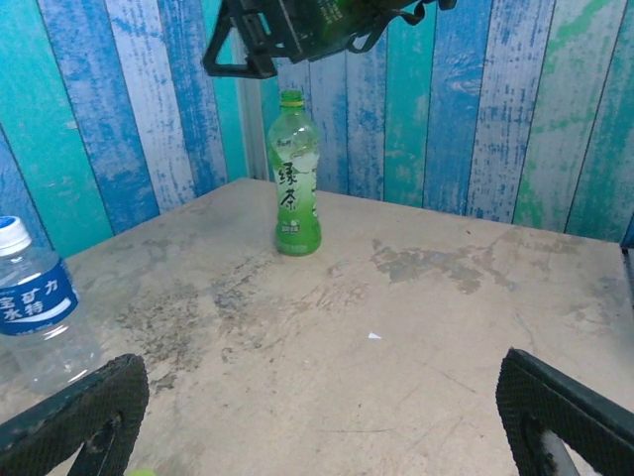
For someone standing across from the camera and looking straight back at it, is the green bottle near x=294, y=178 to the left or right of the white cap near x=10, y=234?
Left.
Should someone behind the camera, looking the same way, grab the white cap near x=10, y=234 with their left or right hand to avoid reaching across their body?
Left.
